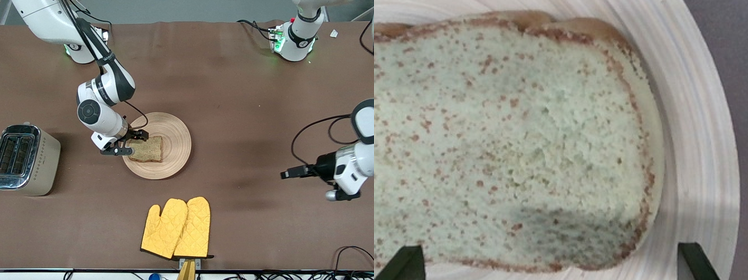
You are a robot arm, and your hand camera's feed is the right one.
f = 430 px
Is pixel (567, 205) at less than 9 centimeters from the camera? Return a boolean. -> false
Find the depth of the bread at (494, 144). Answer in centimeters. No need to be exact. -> About 17 centimeters from the camera.
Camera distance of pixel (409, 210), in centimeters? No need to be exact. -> Estimated at 20 centimeters.
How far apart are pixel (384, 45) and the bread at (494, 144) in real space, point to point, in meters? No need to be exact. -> Best guess: 0.06 meters.
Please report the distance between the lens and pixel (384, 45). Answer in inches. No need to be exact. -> It's roughly 7 inches from the lens.
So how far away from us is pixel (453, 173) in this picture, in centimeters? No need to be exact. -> It's roughly 18 centimeters from the lens.
